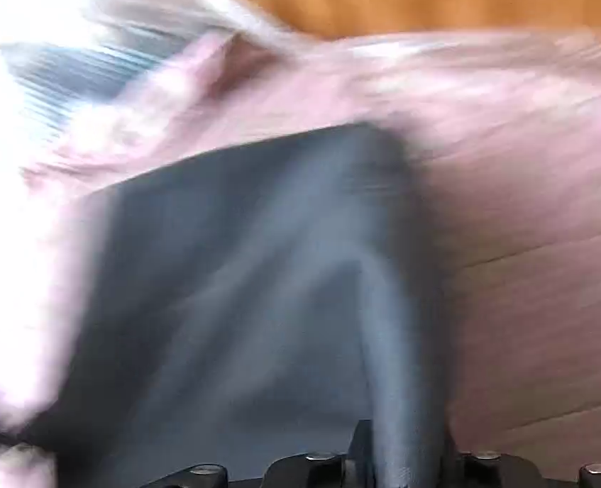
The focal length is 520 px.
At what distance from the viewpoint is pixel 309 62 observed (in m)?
0.570

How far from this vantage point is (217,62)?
1.909 ft

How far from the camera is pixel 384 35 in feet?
1.655

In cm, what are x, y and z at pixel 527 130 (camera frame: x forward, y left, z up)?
(37.5, -17.1, 9.2)

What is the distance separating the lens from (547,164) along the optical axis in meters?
0.343

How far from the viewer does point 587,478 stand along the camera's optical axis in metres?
0.071

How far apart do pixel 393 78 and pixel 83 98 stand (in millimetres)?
483

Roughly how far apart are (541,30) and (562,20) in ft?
0.078

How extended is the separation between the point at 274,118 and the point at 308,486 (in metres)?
0.491

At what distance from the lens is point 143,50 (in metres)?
0.648

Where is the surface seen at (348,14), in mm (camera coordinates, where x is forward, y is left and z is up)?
(511, -41, 239)

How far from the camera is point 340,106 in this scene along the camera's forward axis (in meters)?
0.503

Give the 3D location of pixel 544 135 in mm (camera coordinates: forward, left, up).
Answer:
(365, -181, 87)

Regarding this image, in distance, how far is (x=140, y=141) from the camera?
600 millimetres

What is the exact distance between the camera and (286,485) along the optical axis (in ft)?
0.264
